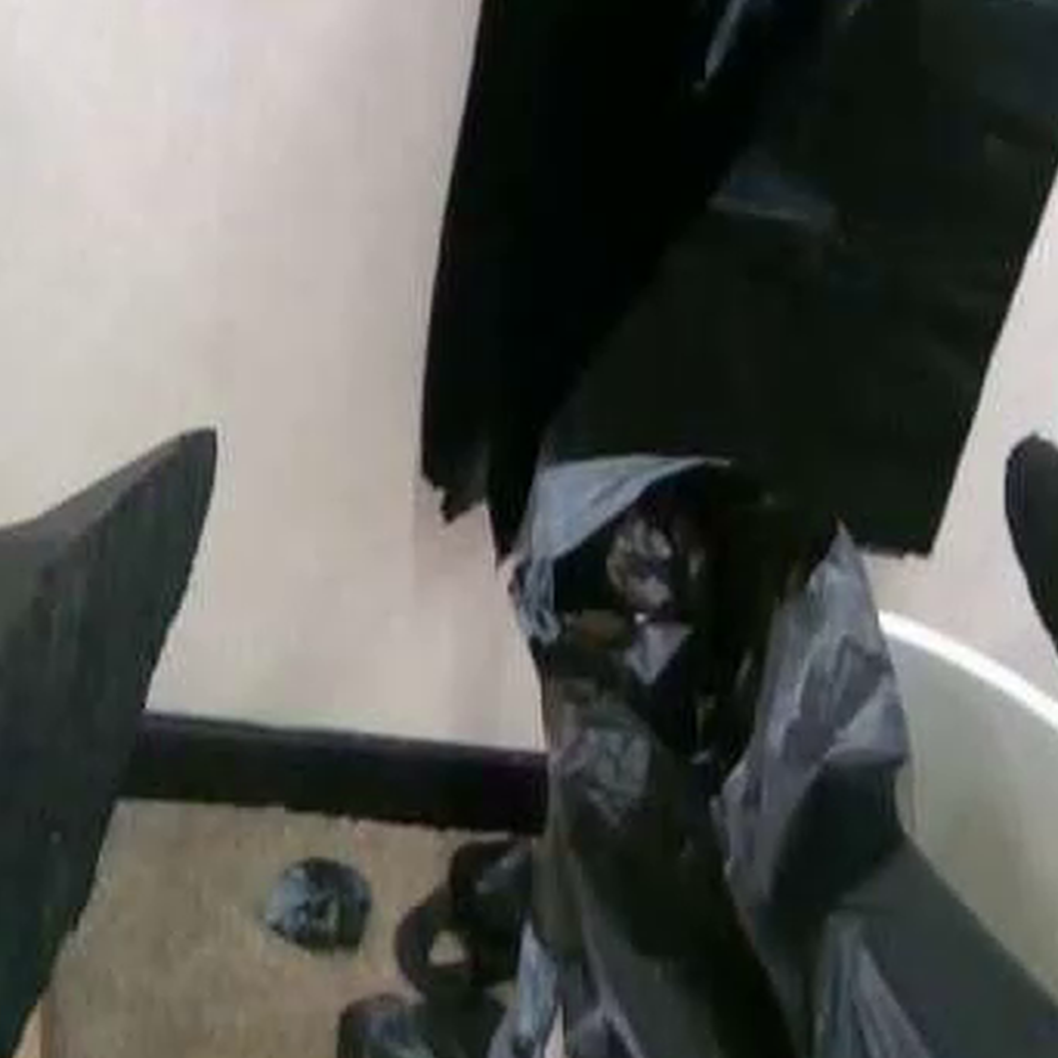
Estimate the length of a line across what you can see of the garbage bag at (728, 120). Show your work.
Physical size ~ 29.9 cm
Edge pixels: (470, 78), (1053, 174)
Apparent size = sqrt((1053 - 470)**2 + (174 - 78)**2) = 591 px
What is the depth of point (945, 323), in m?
0.537
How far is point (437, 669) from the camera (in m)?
0.639
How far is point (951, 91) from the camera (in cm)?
49.2
